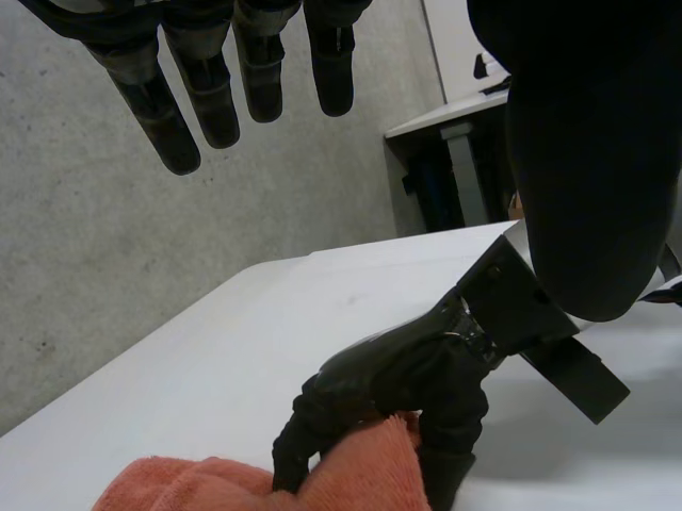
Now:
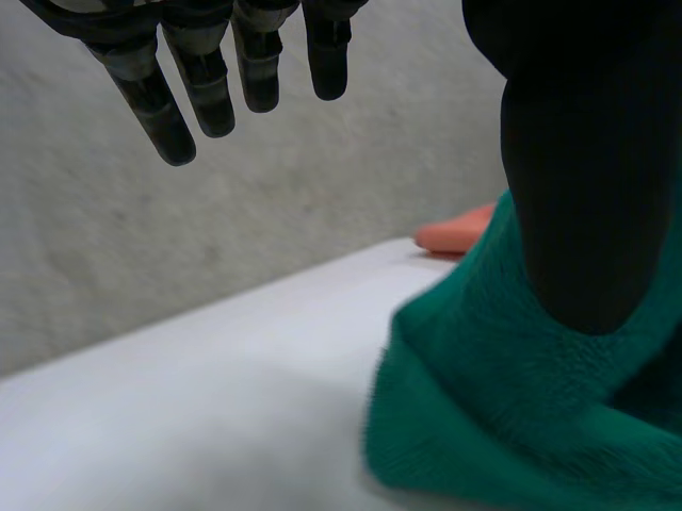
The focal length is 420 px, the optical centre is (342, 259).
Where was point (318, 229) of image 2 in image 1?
[163, 283]
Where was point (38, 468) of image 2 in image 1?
out of view
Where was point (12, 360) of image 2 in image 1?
out of view
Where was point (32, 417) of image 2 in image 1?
out of view
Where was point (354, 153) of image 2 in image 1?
[185, 198]
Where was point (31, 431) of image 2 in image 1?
out of view
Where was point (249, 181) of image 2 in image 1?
[72, 261]
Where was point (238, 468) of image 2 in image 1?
out of view
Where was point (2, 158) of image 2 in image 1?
out of view
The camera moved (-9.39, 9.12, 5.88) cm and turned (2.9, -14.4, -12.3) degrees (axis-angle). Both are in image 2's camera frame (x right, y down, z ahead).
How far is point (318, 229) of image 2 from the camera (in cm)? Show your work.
Match in image 1: (163, 283)
Lens distortion: small
With the camera's turn undone = (163, 283) rotated by (-2.9, 14.4, 12.3) degrees = (274, 277)
Shift in y = 277 − 229 = 48 px
Pixels from centre = 277 − 259 = 18 px
Depth = (focal length × move down − pixels from centre × move ahead) ÷ shift = (420 × 9.12 − 18 × 5.88) ÷ 48 = (3830.4 − 105.84) ÷ 48 = 3724.56 ÷ 48 = 77.6 cm
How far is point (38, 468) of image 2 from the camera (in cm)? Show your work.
Match in image 1: out of view, so can't triangulate
Depth ≈ 26.0 cm
